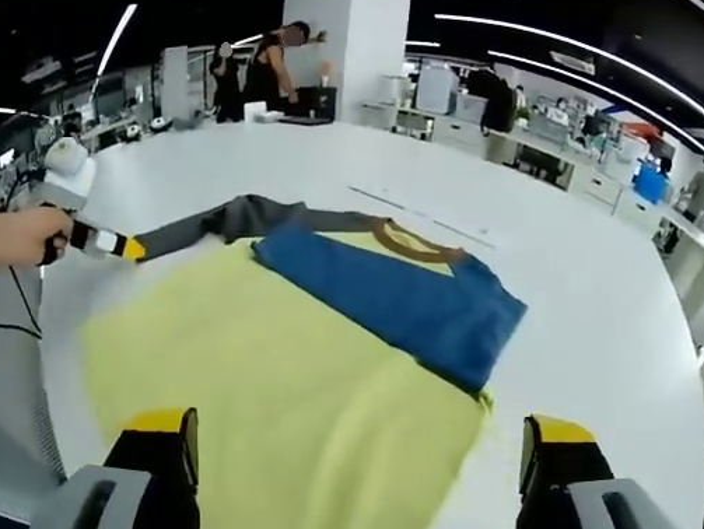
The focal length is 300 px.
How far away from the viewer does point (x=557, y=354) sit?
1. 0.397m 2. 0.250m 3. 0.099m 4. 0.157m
2

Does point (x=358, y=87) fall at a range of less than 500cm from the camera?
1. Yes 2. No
1

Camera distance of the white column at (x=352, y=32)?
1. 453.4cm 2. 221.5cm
2

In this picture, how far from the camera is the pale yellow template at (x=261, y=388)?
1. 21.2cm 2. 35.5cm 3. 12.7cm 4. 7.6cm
1

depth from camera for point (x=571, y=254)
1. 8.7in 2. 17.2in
2

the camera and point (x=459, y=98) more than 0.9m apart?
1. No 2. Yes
2

